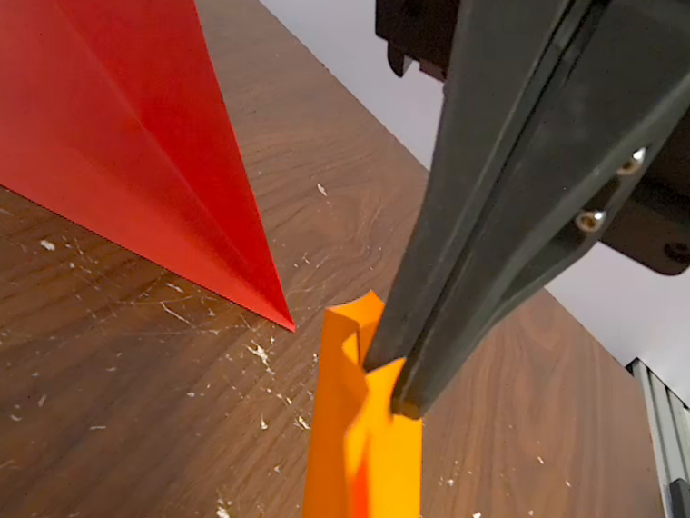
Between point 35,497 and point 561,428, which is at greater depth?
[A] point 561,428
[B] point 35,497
A
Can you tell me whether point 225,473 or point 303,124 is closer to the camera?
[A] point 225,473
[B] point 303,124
A
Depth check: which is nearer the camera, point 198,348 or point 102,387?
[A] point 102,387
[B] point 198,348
A
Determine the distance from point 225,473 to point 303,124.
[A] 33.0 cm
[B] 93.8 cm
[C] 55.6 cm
A
